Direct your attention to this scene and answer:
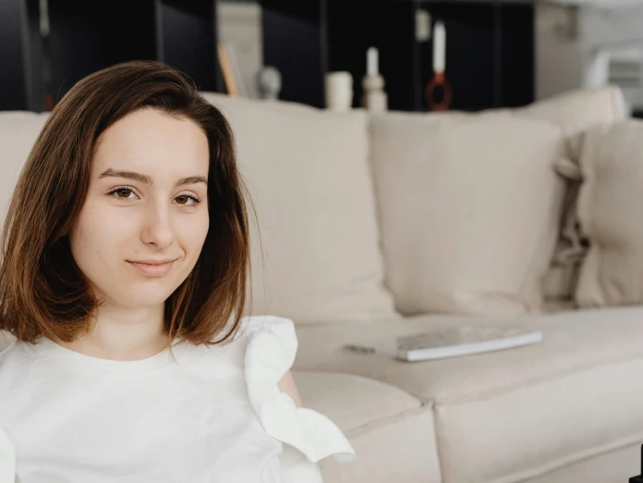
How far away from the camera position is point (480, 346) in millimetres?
1515

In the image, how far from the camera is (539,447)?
1396 mm

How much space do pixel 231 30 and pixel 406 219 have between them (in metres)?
2.39

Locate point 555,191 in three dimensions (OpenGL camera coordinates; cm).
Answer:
(58, 12, -213)

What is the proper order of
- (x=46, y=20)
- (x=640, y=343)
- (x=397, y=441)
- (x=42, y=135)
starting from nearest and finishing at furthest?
1. (x=42, y=135)
2. (x=397, y=441)
3. (x=640, y=343)
4. (x=46, y=20)

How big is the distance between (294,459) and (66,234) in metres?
0.39

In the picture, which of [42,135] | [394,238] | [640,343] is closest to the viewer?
[42,135]

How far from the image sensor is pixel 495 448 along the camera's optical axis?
135cm

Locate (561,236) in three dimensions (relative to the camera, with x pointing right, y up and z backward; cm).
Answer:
(62, 1, -220)

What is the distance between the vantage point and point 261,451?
3.33 ft

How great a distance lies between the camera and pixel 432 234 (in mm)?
1970

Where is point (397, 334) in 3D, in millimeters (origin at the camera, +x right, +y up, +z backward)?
(152, -185, -1699)

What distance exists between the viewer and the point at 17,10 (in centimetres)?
236

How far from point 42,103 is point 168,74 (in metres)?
1.87

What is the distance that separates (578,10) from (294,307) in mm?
4008

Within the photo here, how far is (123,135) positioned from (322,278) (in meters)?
0.90

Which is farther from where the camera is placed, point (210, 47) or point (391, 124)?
point (210, 47)

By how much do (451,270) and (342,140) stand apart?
1.28ft

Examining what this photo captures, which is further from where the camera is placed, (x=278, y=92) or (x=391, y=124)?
(x=278, y=92)

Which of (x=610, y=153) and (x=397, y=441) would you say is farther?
(x=610, y=153)

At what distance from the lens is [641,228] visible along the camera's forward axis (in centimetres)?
197

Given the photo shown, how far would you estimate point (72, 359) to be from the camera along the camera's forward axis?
0.98 meters

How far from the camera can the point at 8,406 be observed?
0.92 meters
